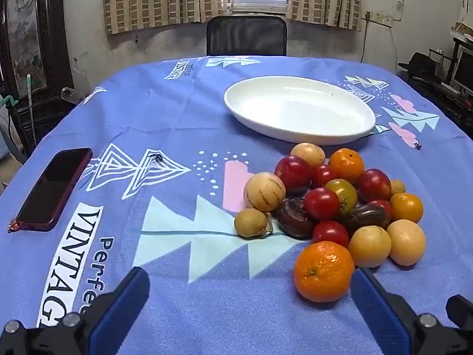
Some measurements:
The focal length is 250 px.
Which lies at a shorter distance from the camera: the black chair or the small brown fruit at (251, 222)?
the small brown fruit
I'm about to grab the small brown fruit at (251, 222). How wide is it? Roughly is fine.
approximately 3 centimetres
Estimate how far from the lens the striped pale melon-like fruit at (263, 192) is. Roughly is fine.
approximately 22 centimetres
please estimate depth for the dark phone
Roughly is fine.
approximately 25 centimetres
